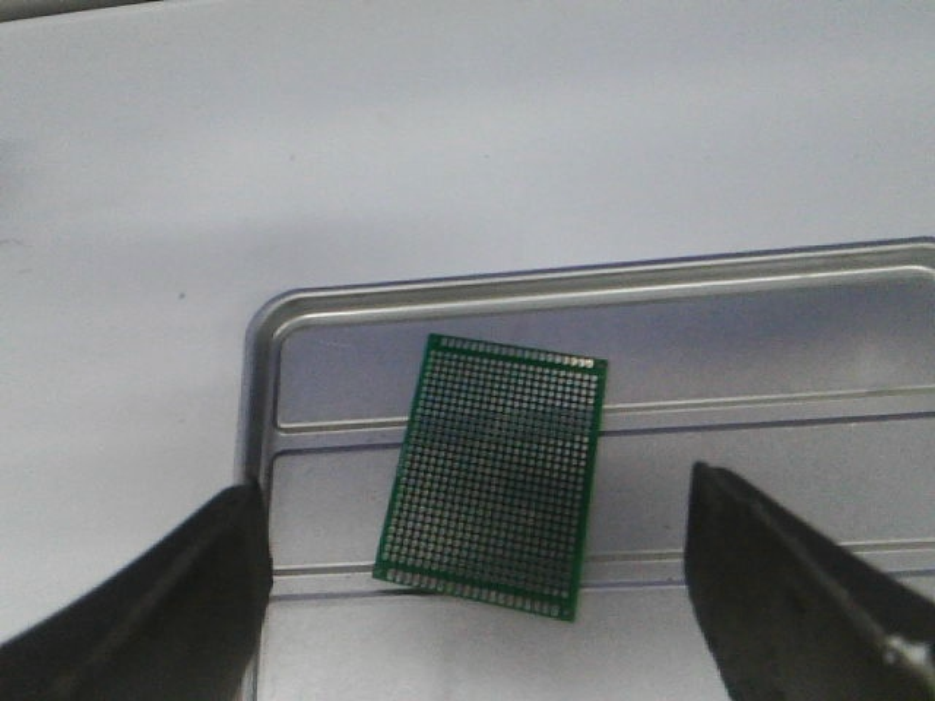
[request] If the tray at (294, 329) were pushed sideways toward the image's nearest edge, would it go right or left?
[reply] left
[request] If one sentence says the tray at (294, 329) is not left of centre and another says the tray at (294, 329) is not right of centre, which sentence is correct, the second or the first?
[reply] the second
